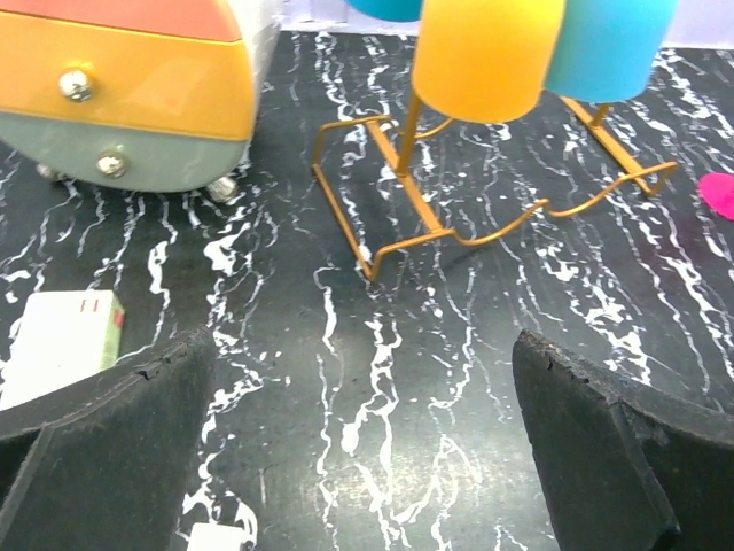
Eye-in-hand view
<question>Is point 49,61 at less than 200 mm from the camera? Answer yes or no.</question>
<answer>No</answer>
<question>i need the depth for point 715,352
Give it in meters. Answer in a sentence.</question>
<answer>The depth of point 715,352 is 0.437 m.</answer>
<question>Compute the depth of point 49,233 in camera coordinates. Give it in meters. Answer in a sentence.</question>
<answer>The camera is separated from point 49,233 by 0.427 m.</answer>
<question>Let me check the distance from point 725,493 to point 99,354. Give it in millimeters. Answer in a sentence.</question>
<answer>Point 725,493 and point 99,354 are 362 mm apart.</answer>
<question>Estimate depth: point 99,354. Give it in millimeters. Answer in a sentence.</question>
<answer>The camera sees point 99,354 at a depth of 340 mm.</answer>
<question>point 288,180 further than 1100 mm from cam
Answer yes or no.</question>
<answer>No</answer>
